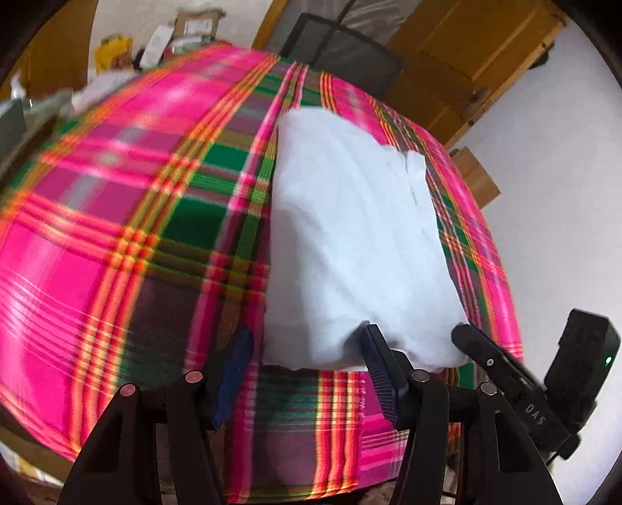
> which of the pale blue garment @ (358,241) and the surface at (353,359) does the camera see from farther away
The pale blue garment @ (358,241)
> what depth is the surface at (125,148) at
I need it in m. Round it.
0.14 m
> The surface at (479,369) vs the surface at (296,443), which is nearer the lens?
The surface at (296,443)
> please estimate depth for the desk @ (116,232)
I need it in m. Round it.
0.11 m
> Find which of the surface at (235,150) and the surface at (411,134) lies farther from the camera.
The surface at (411,134)
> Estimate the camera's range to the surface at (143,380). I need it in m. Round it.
0.09 m
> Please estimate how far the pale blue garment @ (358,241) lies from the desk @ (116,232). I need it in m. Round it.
0.16 m
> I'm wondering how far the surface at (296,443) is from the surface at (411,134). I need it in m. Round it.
0.61 m
